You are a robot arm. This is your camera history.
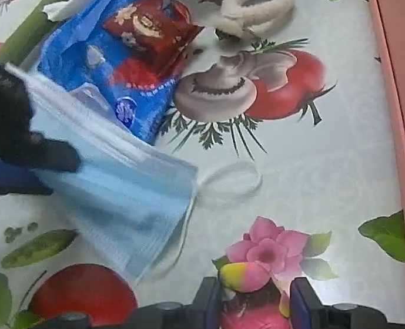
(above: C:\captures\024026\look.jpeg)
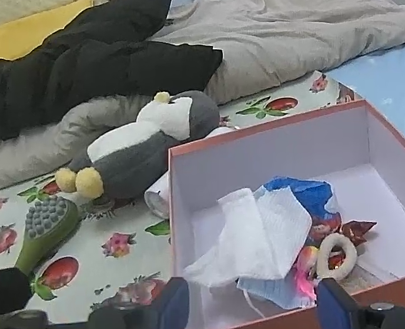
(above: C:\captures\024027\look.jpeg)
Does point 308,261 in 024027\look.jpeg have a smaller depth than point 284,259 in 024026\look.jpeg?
no
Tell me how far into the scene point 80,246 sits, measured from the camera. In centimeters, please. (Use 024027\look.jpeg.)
69.8 cm
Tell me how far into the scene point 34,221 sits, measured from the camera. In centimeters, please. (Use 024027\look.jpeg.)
71.3 cm
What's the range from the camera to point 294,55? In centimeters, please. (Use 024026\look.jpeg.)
29.5 cm
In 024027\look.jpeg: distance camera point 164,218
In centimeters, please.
70.3 cm
